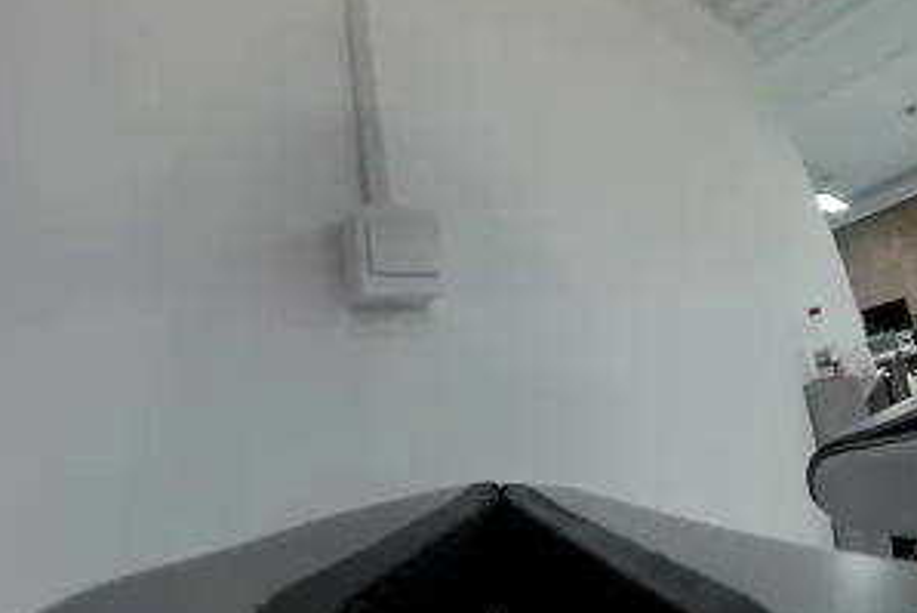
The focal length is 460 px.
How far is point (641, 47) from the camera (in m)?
1.022
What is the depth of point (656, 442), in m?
0.568
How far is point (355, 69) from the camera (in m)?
0.478
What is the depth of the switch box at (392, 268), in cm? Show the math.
Physical size ~ 8.6 cm
Endpoints: (392, 207), (392, 306)
Size in pixels = 306 - 207 = 99 px
Depth = focal length * physical size / size in pixels = 460 * 8.6 / 99 = 40.0 cm
